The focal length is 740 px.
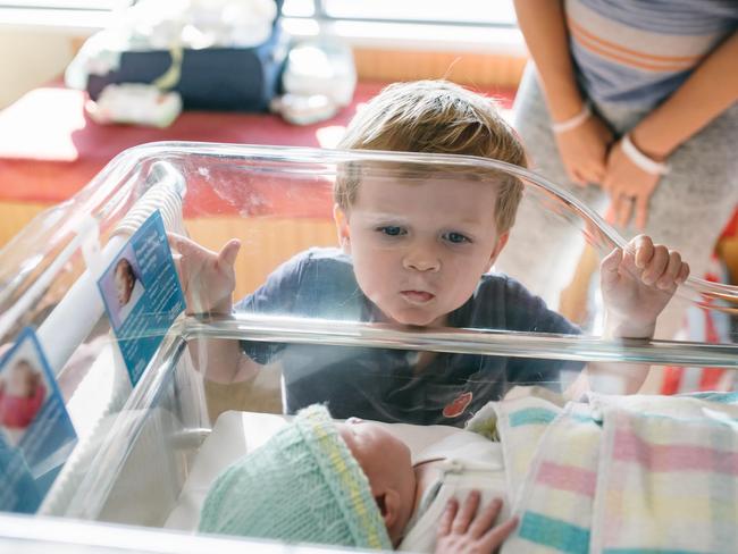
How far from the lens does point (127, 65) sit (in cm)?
169

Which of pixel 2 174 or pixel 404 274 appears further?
pixel 2 174

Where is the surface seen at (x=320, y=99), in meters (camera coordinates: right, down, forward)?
(-0.11, -0.42, 1.75)

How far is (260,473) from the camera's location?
51 cm

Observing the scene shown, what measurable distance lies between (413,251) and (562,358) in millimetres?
160

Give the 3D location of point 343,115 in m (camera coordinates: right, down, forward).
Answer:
(-0.06, -0.39, 1.80)

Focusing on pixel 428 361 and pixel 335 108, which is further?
pixel 335 108

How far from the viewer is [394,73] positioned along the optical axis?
2.07 m

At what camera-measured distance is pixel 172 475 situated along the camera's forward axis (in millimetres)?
569

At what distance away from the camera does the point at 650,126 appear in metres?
0.87

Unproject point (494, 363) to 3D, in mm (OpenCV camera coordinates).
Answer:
(110, 76, 649)

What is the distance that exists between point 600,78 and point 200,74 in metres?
1.09

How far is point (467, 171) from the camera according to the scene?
64cm

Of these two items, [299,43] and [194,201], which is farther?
[299,43]

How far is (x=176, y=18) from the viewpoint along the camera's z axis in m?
1.72

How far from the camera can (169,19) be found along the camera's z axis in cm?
171

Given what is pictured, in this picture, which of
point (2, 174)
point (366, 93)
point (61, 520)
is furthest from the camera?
point (366, 93)

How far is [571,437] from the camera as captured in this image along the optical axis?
1.80 feet

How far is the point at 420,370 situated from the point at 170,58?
1301 millimetres

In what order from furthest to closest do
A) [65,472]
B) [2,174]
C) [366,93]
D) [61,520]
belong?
[366,93]
[2,174]
[65,472]
[61,520]

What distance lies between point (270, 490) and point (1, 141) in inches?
56.4

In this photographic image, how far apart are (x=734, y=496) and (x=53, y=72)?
80.5 inches

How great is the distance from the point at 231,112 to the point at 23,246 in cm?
130
